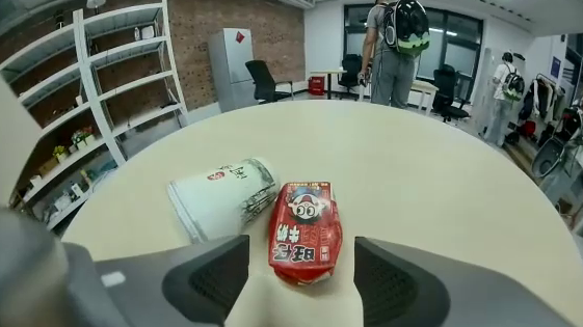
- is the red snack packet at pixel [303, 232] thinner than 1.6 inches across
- No.
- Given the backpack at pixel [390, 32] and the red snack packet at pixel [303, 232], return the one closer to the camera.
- The red snack packet.
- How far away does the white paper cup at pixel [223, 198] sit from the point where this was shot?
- Around 4.9 inches.
